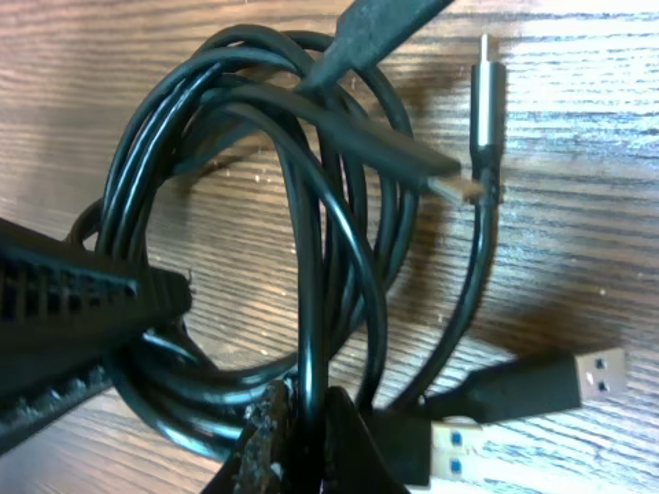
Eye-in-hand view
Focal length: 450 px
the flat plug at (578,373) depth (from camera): 113 mm
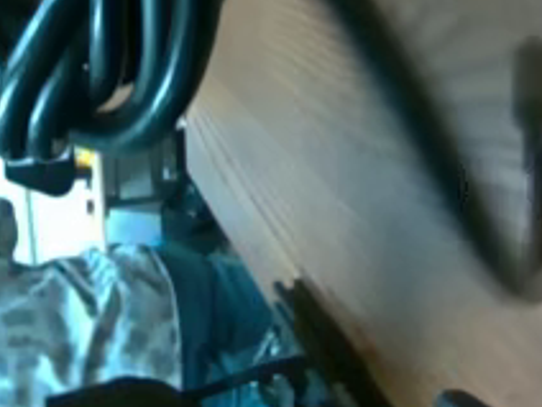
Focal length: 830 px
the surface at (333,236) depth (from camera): 485 mm
